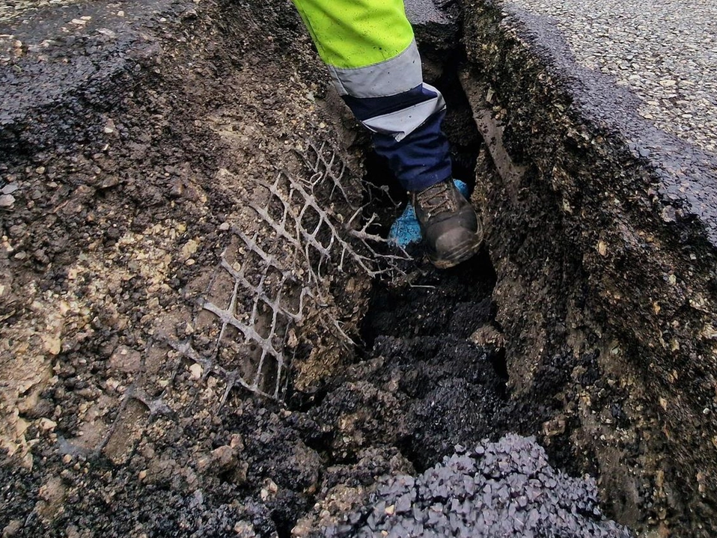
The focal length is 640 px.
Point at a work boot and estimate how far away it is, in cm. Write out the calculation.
Pixel: (447, 224)
Edges: (433, 185), (460, 261)
Span in the image = √((460 − 433)² + (261 − 185)²) = 81 px
Actual span ≈ 18.9 cm
Distance = focal length × actual span / span in the image = 640 × 18.9 / 81 = 149.3 cm
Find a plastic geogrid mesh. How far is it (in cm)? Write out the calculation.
Pixel: (286, 274)
Edges: (222, 376), (349, 170)
Span in the image = √((349 − 222)² + (376 − 170)²) = 242 px
Actual span ≈ 48.7 cm
Distance = focal length × actual span / span in the image = 640 × 48.7 / 242 = 128.8 cm
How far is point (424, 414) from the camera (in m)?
1.100
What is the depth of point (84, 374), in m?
1.035
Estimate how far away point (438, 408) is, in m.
1.108
